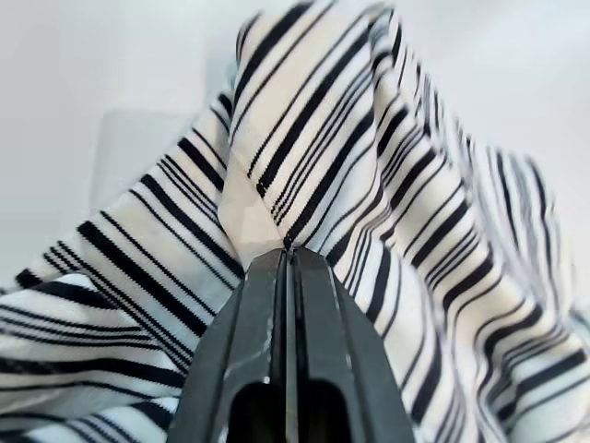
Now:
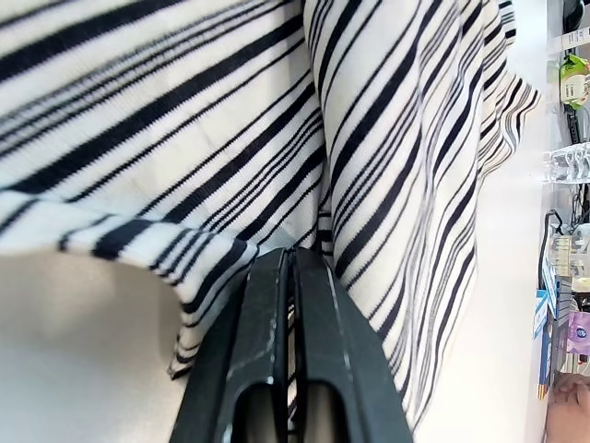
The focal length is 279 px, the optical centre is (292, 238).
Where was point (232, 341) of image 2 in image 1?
on the gripper
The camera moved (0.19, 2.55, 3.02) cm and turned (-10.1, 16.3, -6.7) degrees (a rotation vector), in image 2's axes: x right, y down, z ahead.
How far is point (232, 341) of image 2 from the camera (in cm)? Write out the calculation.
Same point in image 1: it moves with the camera, so can't triangulate
Depth ~ 6.0 cm
